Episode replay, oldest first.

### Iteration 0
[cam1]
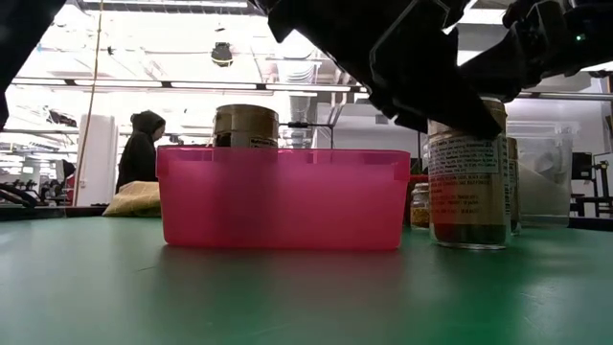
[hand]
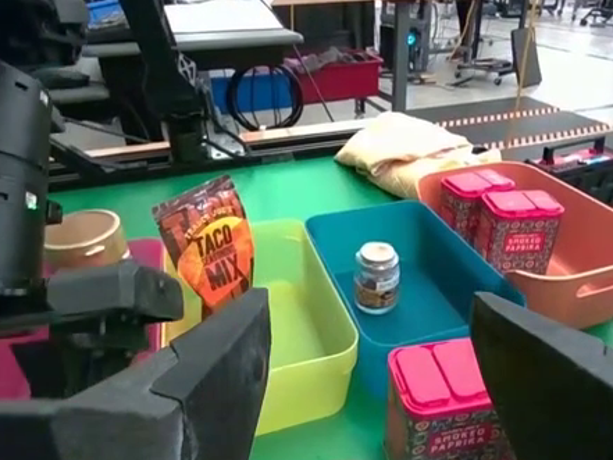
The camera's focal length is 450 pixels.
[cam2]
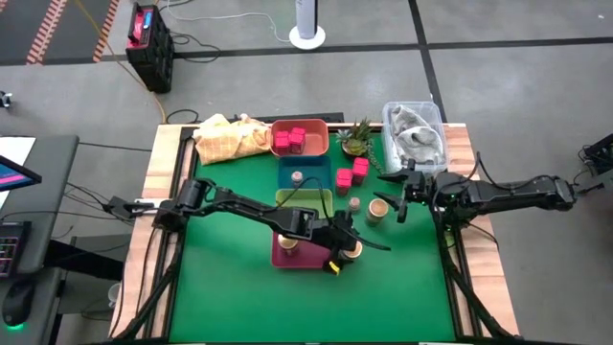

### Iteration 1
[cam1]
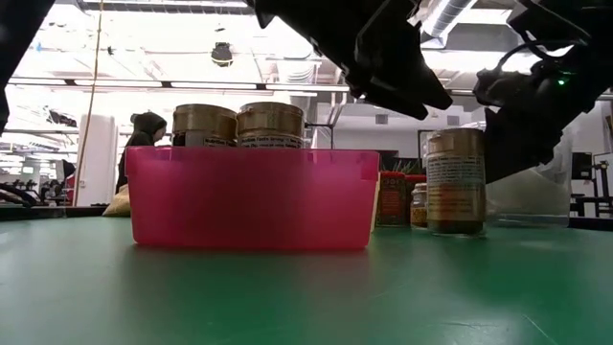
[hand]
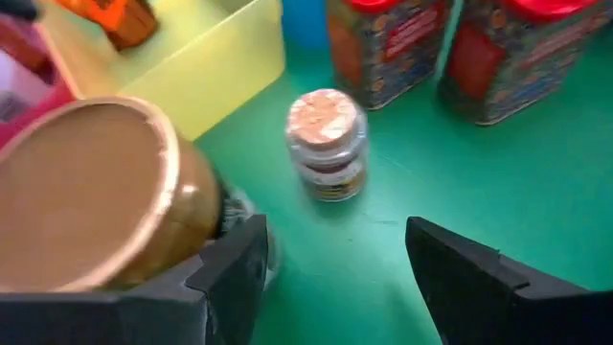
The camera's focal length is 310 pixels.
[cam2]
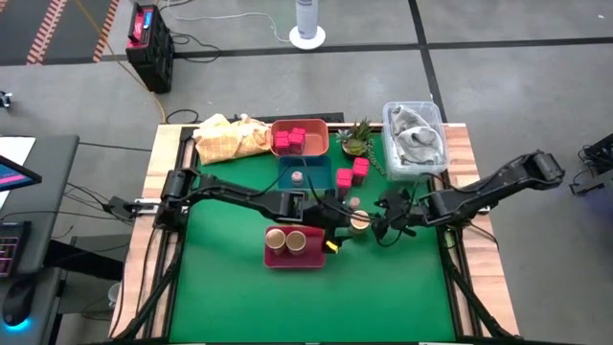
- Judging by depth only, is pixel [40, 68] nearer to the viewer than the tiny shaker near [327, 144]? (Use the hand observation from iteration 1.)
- No.
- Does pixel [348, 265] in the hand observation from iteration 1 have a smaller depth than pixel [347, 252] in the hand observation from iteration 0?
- Yes.
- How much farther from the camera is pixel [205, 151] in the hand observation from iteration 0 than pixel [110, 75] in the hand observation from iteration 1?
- 46.4 centimeters.
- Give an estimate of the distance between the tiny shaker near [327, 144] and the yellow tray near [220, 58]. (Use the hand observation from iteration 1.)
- Around 8.9 centimeters.
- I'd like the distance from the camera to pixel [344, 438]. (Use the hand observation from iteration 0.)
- Around 29.8 centimeters.
